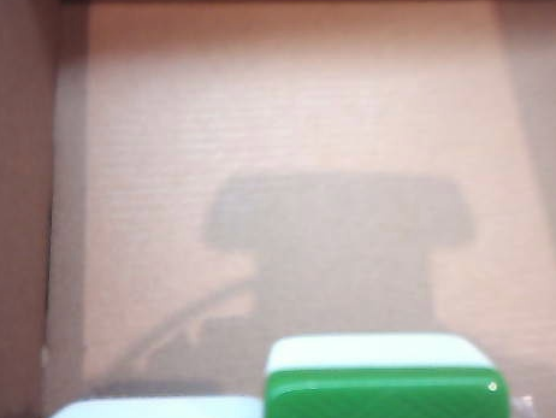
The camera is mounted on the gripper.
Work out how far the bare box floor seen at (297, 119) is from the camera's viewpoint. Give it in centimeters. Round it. 19 centimeters.
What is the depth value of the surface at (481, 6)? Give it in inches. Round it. 8 inches.
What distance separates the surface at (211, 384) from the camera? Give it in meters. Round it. 0.16 meters.
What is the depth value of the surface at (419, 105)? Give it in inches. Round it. 8 inches.
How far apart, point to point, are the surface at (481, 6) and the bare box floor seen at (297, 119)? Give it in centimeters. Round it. 9 centimeters.
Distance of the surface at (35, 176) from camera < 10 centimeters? No.
